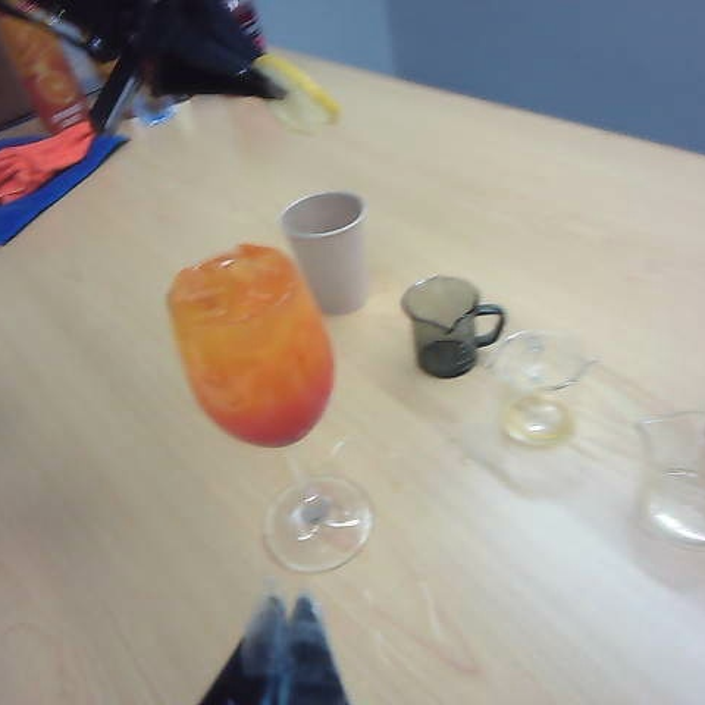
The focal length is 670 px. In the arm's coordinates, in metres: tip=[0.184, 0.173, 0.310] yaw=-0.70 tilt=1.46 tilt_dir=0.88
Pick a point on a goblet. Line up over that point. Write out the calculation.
Goblet: at (256, 353)
Going straight down, the gripper lands: below the image
Gap right in the image ≈ -0.053 m
Gap up in the image ≈ 0.188 m
Image right, in the arm's axes = (cos(yaw), sin(yaw)) = (cos(-0.70), sin(-0.70)) = (0.765, -0.644)
Image up, in the arm's axes = (-sin(yaw), cos(yaw)) = (0.644, 0.765)
Move = gap right · image right + gap up · image up = -0.053 · (0.765, -0.644) + 0.188 · (0.644, 0.765) = (0.081, 0.178) m
Goal = tip + move = (0.184, 0.173) + (0.081, 0.178) = (0.265, 0.351) m
Length of the move = √(0.081² + 0.178²) = 0.196 m
Lined up before moving (within 0.02 m)? 0.196 ≥ 0.02, so no
